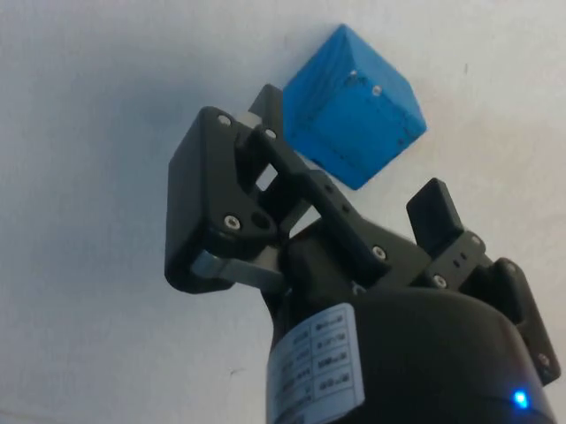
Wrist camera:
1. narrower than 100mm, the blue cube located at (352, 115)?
Yes.
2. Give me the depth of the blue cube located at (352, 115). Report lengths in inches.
About 9.7in.
